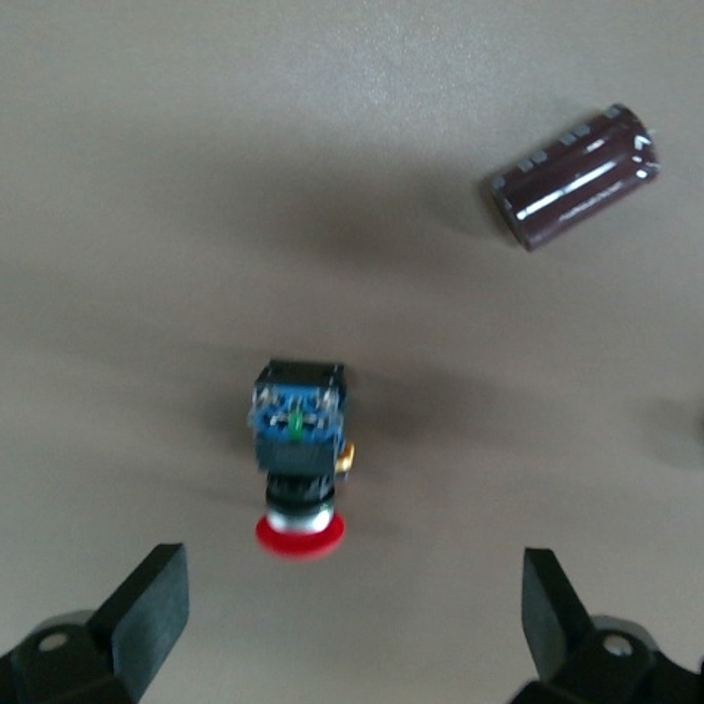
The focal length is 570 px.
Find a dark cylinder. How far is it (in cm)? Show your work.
Location: (573, 179)
Opposite edges: (556, 141), (597, 211)
Apparent span = √((597 - 556)² + (211 - 141)²) = 81 px
Real span ≈ 2.8 cm
Distance = focal length · real span / apparent span = 570 · 2.8 / 81 = 19.7 cm
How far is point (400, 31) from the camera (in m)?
0.200
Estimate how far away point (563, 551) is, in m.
0.278
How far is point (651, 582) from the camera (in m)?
0.284
